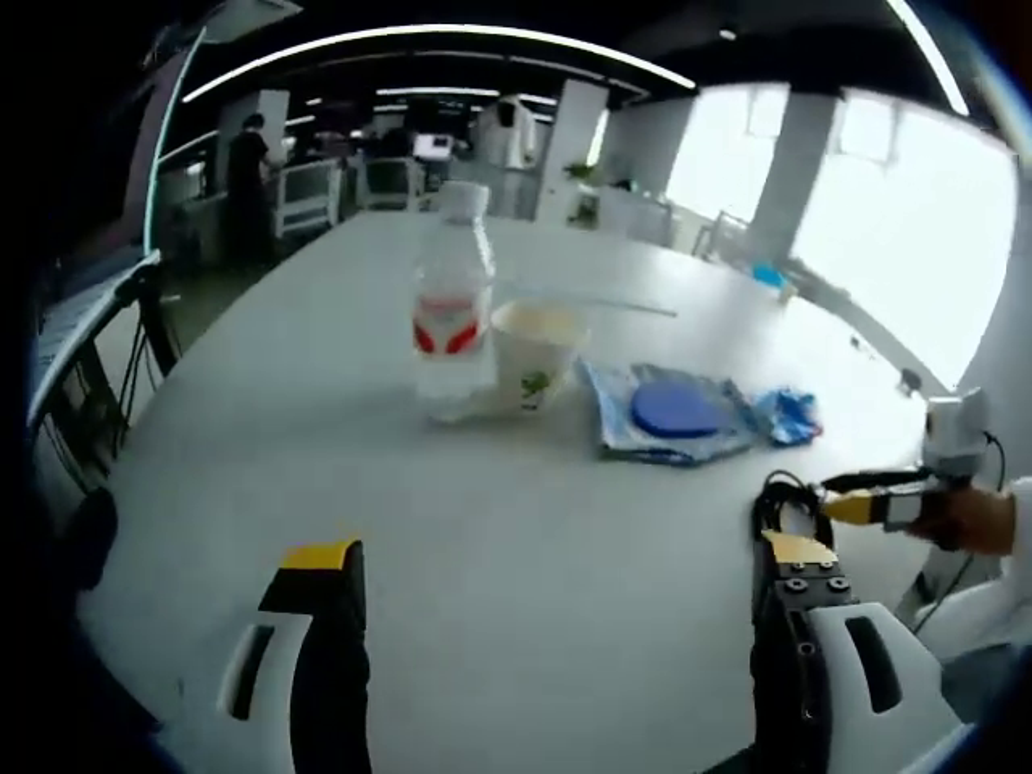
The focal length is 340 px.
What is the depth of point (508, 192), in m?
1.30
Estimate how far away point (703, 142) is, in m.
2.96
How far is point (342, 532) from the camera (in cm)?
17.2
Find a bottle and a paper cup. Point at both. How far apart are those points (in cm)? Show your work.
Bottle: at (457, 262), depth ≈ 19.4 cm
Paper cup: at (528, 370), depth ≈ 24.7 cm
Offset in the image plane ≈ 7.6 cm
Depth offset = 24.7 - 19.4 = 5.3 cm
Total distance = √(offset in the image plane² + depth offset²) = √(7.6² + 5.3²) = 9.3 cm
